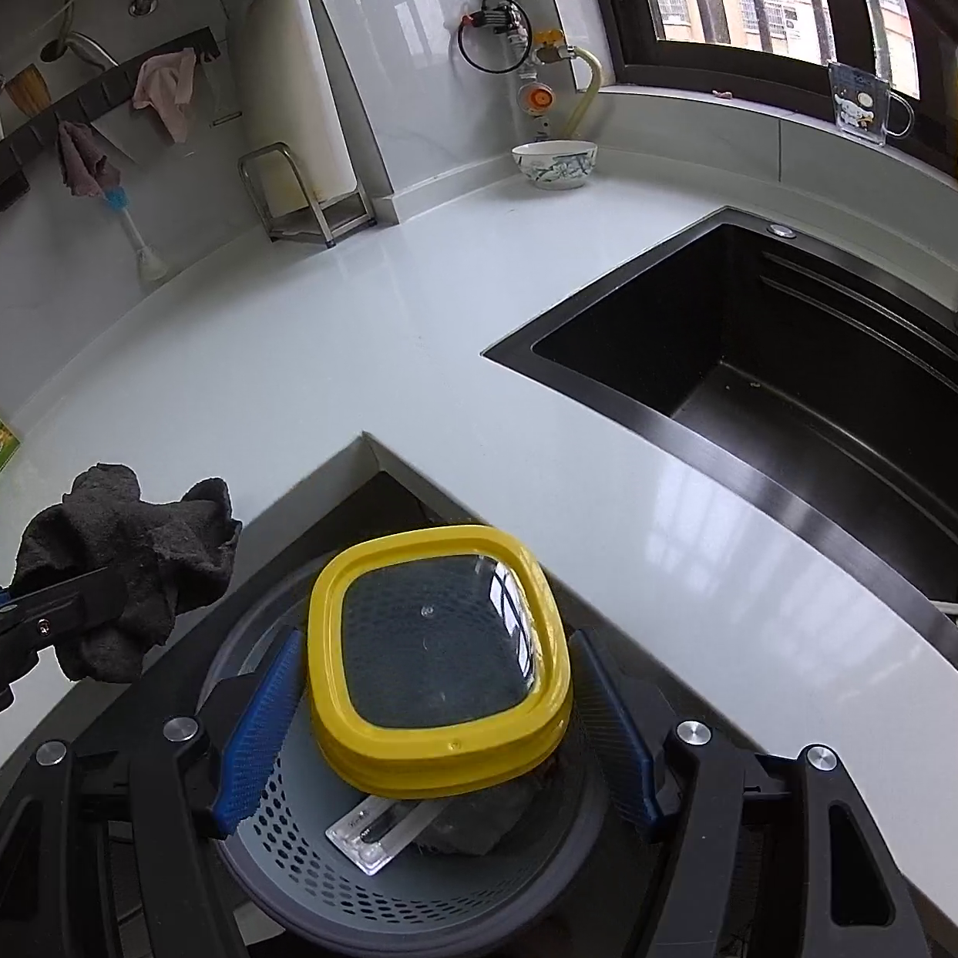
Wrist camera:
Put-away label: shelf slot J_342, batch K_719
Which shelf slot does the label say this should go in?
J_342
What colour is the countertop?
White
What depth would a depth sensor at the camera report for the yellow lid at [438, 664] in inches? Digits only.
4.3
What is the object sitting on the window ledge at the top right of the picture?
A clear mug with a handle
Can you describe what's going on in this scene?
A gripper with blue pads is by a yellow-rimmed container with a clear top, above a grey basket with holes. Around it is a white kitchen counter with a black sink, a patterned bowl and a barred window. On the left, a dark grey cloth is by another gripper part, and small cloths hang from a rail on the wall.
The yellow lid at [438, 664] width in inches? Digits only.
2.4
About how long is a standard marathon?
About 42.2 kilometres
